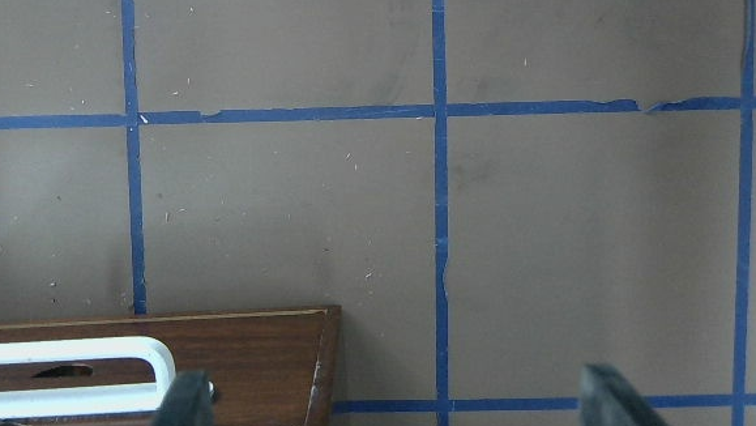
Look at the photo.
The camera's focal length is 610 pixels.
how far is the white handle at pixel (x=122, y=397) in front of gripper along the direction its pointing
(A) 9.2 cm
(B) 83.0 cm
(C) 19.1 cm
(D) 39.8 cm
(C) 19.1 cm

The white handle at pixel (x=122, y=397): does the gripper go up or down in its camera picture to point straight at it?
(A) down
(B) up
(A) down

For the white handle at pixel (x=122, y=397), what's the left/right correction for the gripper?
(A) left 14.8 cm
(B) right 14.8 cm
(A) left 14.8 cm

